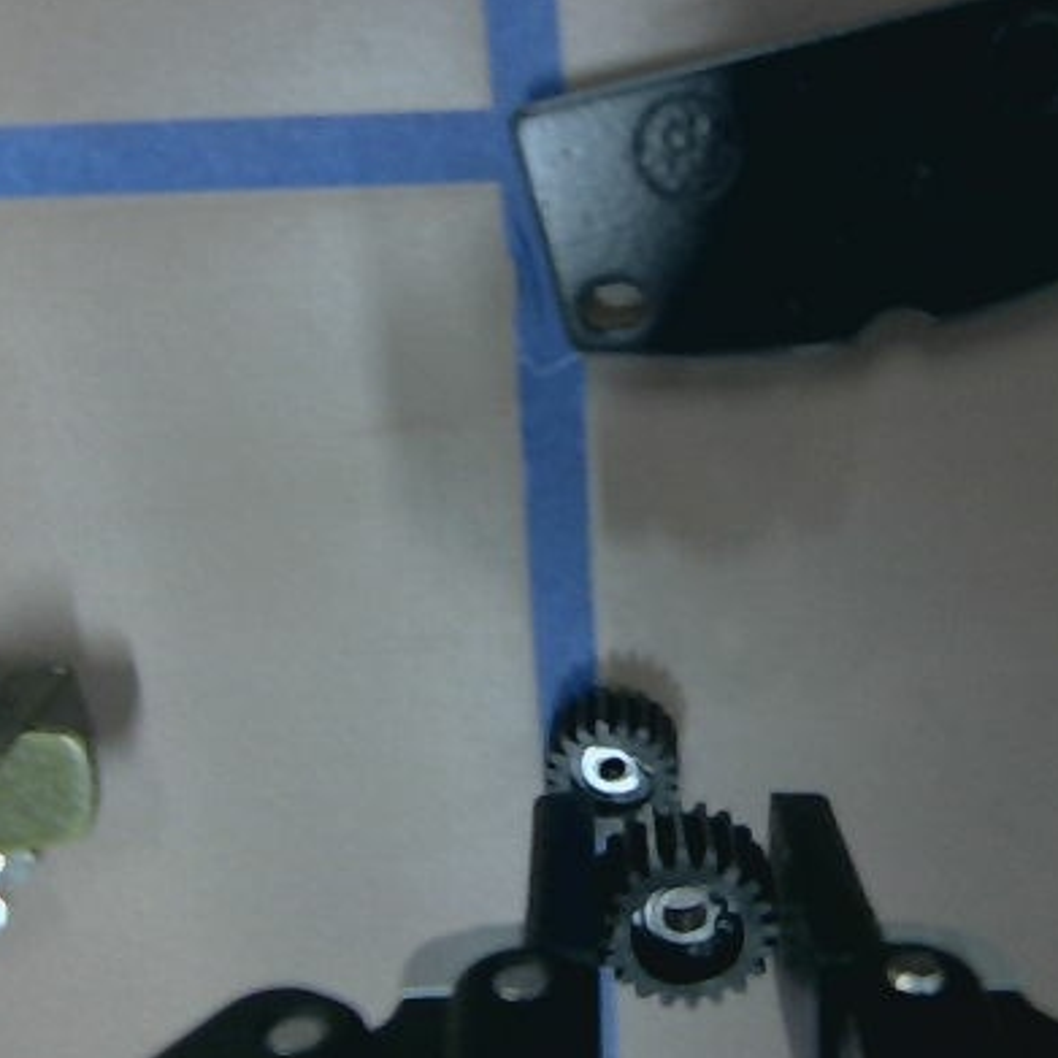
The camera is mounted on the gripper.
Operator: Is the small black toothed bearing gear at <688, 875> small enough across to fit a 0.27 inches opening? (yes/no)
Robot: no
